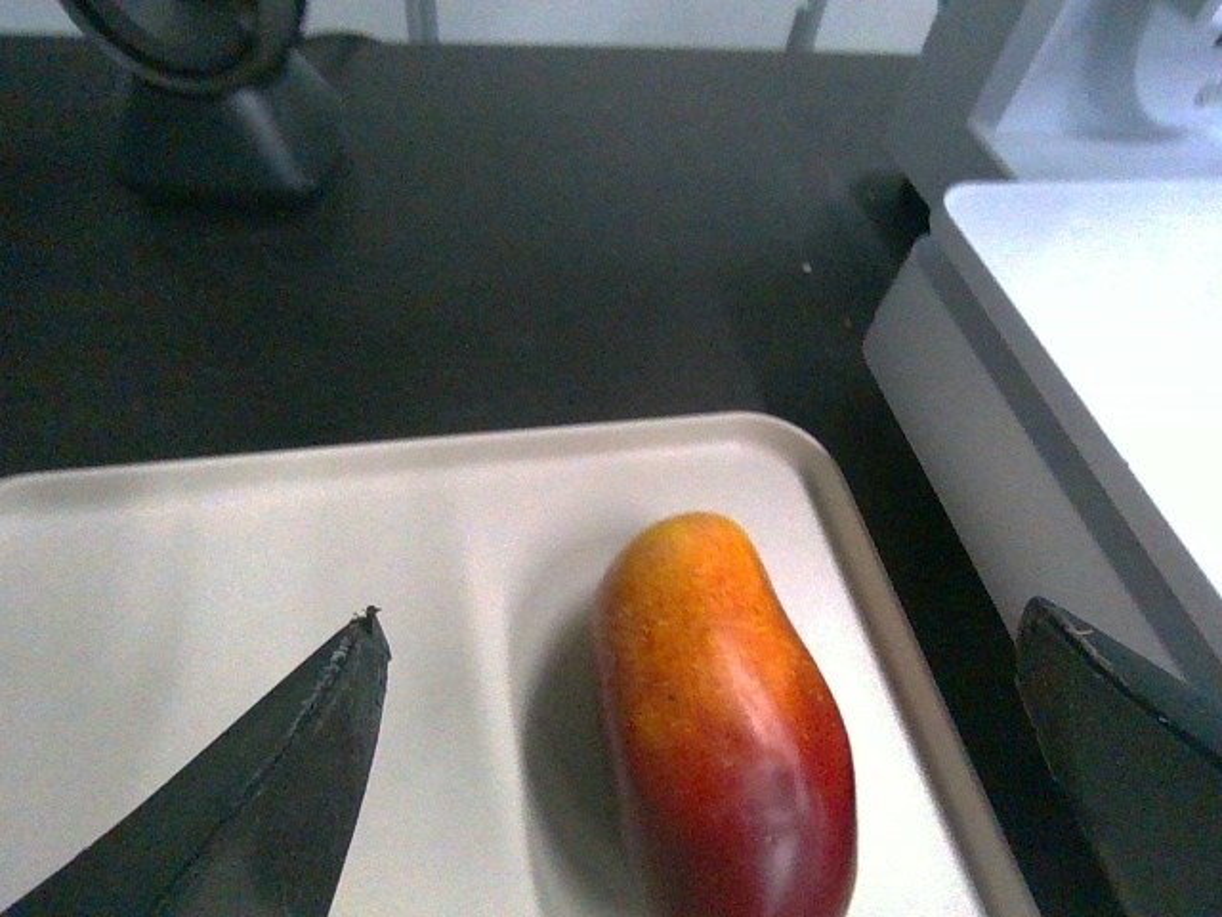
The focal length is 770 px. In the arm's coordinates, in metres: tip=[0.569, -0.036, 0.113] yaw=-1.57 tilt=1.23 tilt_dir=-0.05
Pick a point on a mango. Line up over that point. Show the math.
Mango: pixel (726, 717)
Where the gripper would land: (622, 844)
Offset right in the image ≈ 0.022 m
Offset up in the image ≈ 0.022 m
Image right, in the arm's axes = (cos(yaw), sin(yaw)) = (cos(-1.57), sin(-1.57)) = (0.001, -1.000)
Image up, in the arm's axes = (-sin(yaw), cos(yaw)) = (1.000, 0.001)
Move = offset right × image right + offset up × image up = 0.022 × (0.001, -1.000) + 0.022 × (1.000, 0.001) = (0.022, -0.022) m
Goal = tip + move = (0.569, -0.036) + (0.022, -0.022) = (0.591, -0.058) m
Distance to move = √(0.022² + (-0.022)²) = 0.031 m
Already lined up (within 0.02 m)? 0.031 ≥ 0.02, so no
